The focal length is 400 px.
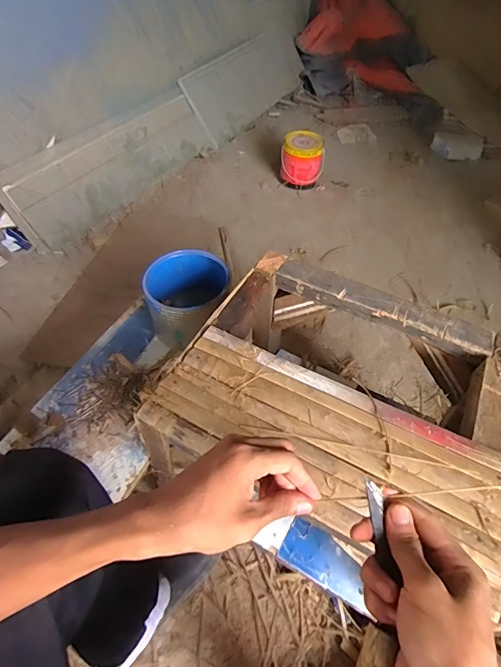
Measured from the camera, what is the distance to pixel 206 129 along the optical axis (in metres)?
1.665

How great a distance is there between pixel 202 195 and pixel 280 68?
949mm

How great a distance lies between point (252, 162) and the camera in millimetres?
1633

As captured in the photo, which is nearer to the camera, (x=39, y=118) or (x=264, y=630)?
(x=264, y=630)

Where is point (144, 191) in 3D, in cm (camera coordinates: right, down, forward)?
(-38.6, -51.7, 144.0)

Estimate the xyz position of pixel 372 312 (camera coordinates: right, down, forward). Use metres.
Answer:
(0.187, -0.032, 0.615)

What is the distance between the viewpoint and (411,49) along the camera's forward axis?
2054 mm

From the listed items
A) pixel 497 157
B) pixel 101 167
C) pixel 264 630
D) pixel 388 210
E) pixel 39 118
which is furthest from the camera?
pixel 497 157

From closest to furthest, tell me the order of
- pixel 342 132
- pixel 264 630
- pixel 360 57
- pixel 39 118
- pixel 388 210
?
pixel 264 630 < pixel 39 118 < pixel 388 210 < pixel 342 132 < pixel 360 57

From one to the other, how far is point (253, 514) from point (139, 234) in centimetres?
115.3

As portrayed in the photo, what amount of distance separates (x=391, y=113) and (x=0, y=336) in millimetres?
1928

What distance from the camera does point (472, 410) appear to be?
0.519 m

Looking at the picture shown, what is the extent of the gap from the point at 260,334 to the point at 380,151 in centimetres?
134.6

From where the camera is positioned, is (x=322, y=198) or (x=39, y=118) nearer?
(x=39, y=118)

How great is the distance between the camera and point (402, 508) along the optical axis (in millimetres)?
301

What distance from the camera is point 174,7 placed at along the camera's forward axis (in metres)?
1.475

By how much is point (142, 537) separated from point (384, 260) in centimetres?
119.4

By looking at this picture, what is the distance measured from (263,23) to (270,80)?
23.7 centimetres

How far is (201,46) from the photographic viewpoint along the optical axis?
5.315ft

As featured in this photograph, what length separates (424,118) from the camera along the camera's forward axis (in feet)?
6.219

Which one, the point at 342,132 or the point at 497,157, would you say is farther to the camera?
the point at 342,132

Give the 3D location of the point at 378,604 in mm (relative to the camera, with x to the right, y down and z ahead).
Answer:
(87, 184, 278)

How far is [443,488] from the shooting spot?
43.7cm
